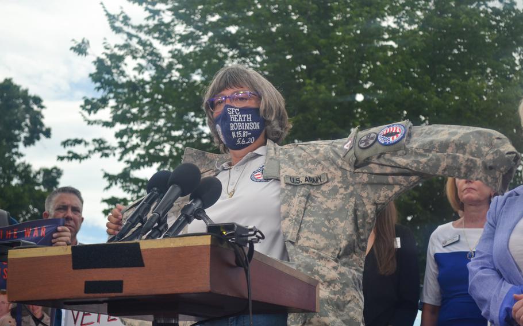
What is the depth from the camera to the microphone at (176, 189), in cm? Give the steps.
Opposite edges: (196, 166), (140, 238)
Physical size across the view ≈ 36.1 cm
Apparent size = √((196 − 140)² + (238 − 166)²) = 91 px
Focal length ≈ 690 px
Distance from the camera = focal length × physical size ÷ apparent size = 690 × 36.1 ÷ 91 = 273.7 cm
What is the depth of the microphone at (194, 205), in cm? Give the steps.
Opposite edges: (215, 177), (175, 236)
Physical size across the view ≈ 29.2 cm
Apparent size = √((215 − 175)² + (236 − 177)²) = 71 px
Distance from the camera = focal length × physical size ÷ apparent size = 690 × 29.2 ÷ 71 = 283.8 cm
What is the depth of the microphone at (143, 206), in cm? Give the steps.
Opposite edges: (168, 170), (116, 241)
Physical size across the view ≈ 35.6 cm
Apparent size = √((168 − 116)² + (241 − 170)²) = 88 px
Distance from the camera = focal length × physical size ÷ apparent size = 690 × 35.6 ÷ 88 = 279.1 cm
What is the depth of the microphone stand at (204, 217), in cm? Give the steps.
Opposite edges: (197, 209), (208, 225)
Physical size across the view ≈ 7.7 cm
Apparent size = √((208 − 197)² + (225 − 209)²) = 19 px
Distance from the camera = focal length × physical size ÷ apparent size = 690 × 7.7 ÷ 19 = 279.6 cm
